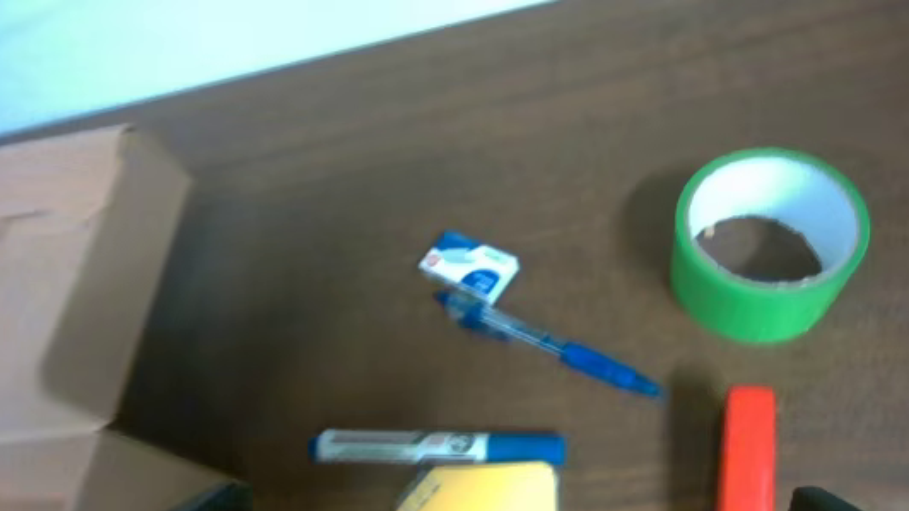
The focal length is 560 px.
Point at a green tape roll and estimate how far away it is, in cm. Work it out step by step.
Pixel: (771, 182)
Opposite edges: (762, 341), (779, 149)
Size in pixels = sqrt((779 - 762)^2 + (341 - 149)^2) = 193 px
True size ≈ 10.1 cm
Depth = focal length * true size / size in pixels = 560 * 10.1 / 193 = 29.3 cm
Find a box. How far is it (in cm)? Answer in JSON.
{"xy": [84, 190], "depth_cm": 29.1}
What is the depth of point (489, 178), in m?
0.386
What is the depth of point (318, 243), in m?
0.386
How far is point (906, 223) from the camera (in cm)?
31.2
